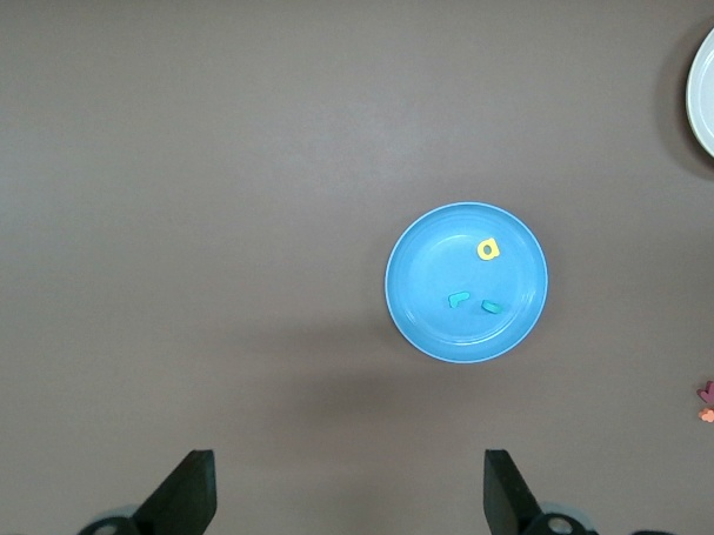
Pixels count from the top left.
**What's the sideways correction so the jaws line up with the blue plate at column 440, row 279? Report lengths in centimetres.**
Right: 8.5 cm.

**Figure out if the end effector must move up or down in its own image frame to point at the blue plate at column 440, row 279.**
Up.

